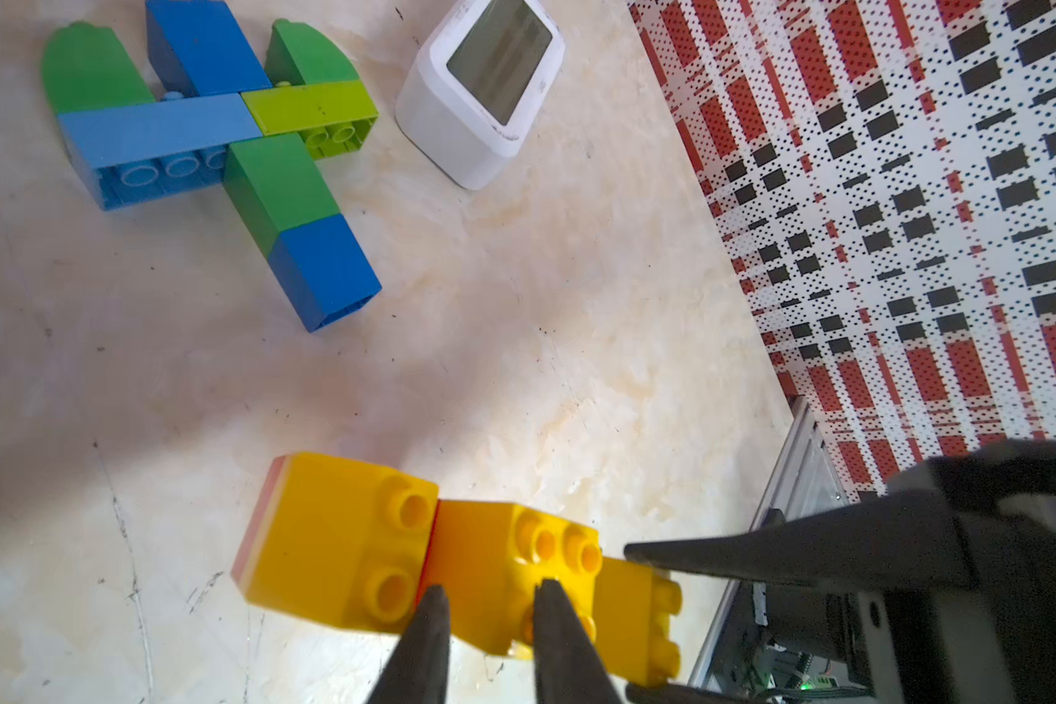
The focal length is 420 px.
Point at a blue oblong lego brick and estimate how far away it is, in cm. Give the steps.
Position in the image: (197, 49)
Endpoints: (147, 48), (248, 43)
Size in the image = √((248 - 147)² + (48 - 43)²) = 101 px
True size ≈ 4.2 cm
Distance from the camera = focal length × true size / size in the image = 420 × 4.2 / 101 = 17.5 cm
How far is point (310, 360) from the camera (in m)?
0.210
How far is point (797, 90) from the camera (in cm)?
46.1
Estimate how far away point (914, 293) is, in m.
0.468
